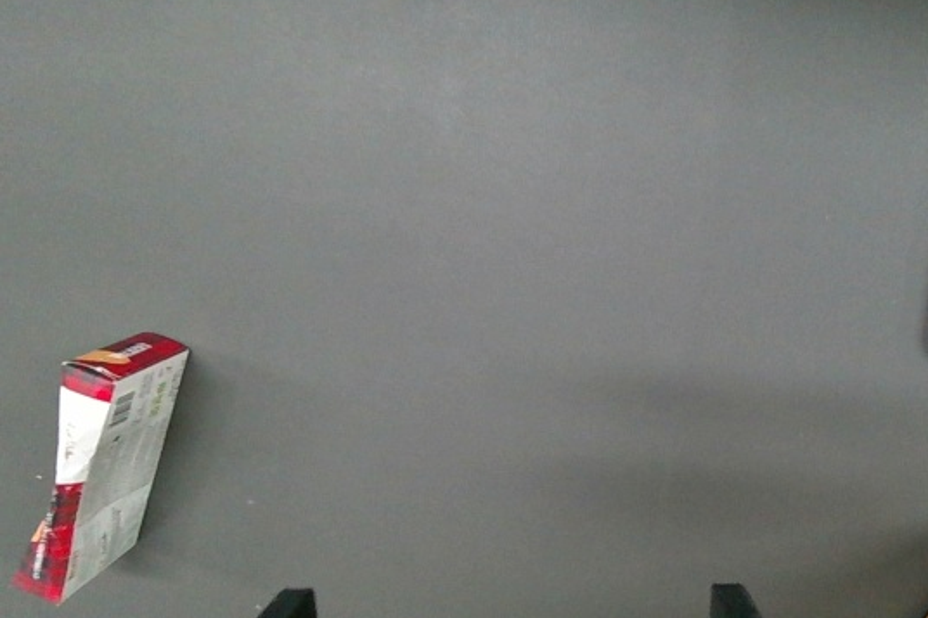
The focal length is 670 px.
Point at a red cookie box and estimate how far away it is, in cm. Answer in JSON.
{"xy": [101, 464], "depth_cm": 53.3}
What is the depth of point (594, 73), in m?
0.520
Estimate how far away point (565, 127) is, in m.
0.531
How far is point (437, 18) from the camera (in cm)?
51.6
